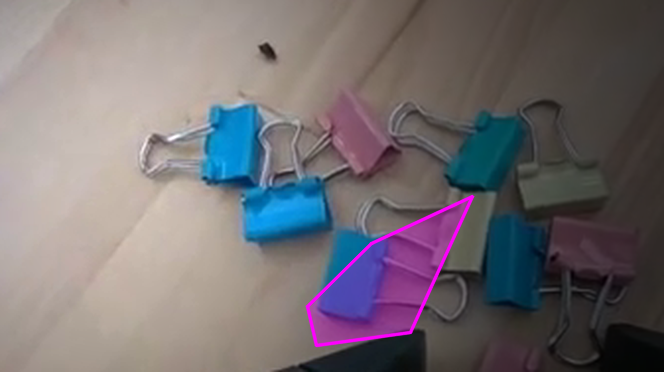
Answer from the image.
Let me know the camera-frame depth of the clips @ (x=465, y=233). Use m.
0.117 m
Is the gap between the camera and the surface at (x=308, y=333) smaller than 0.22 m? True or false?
true
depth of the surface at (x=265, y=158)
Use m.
0.136 m
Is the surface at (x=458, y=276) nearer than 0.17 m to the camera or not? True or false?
true
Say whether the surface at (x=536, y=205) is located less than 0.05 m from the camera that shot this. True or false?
false
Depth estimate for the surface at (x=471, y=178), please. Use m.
0.120 m
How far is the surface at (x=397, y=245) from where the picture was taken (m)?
0.124 m
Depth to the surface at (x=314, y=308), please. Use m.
0.125 m
